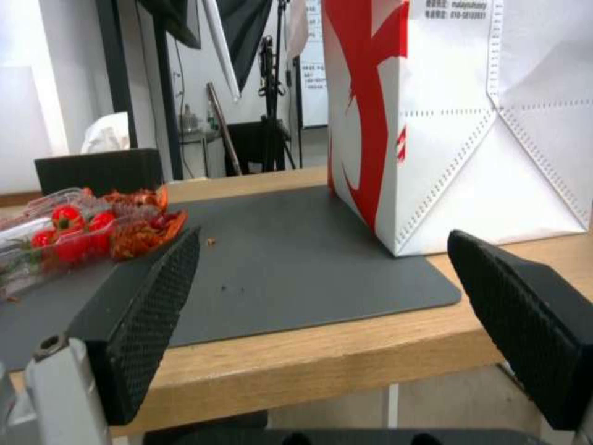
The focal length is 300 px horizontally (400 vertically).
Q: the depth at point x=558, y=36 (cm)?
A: About 22.5cm.
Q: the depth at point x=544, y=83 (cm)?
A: About 23.2cm.
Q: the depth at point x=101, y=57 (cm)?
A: About 90.0cm.
